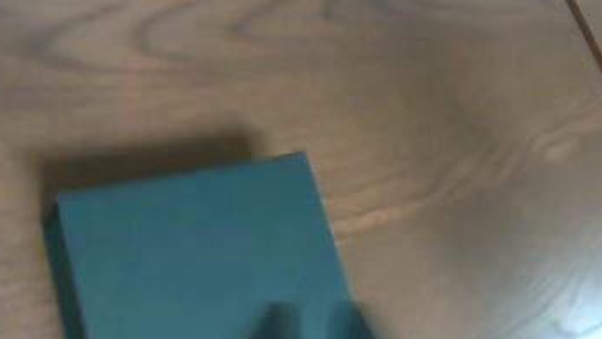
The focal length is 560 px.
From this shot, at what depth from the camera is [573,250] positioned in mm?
758

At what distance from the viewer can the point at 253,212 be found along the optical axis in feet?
1.445

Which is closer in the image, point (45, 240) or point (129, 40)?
point (45, 240)

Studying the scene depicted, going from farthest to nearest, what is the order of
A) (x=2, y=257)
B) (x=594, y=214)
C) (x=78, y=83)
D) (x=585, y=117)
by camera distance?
(x=585, y=117), (x=594, y=214), (x=78, y=83), (x=2, y=257)

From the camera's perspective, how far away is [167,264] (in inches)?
15.53

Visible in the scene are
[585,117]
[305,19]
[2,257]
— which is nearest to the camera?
[2,257]

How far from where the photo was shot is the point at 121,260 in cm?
38.0

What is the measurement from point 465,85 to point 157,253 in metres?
0.517

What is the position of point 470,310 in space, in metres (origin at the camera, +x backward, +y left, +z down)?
(-0.632, -0.190, 0.157)

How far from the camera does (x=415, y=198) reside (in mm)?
643

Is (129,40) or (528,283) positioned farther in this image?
(528,283)

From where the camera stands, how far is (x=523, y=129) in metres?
0.791

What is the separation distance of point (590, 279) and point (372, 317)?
37.4 cm

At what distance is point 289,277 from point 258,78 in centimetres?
23.6

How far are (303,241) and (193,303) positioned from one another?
10.3cm

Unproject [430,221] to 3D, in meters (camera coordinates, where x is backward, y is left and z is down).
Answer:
(-0.645, -0.149, 0.059)

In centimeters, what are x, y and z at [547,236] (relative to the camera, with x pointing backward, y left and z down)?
(-74.0, -32.7, 8.8)

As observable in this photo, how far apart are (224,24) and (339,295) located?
307mm

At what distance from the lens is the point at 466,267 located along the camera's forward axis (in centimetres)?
65.0

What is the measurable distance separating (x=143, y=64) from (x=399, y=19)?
1.190 feet

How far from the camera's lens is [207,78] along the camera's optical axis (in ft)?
1.823

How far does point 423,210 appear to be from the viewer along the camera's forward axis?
64.5 cm

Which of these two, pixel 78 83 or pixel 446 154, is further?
pixel 446 154
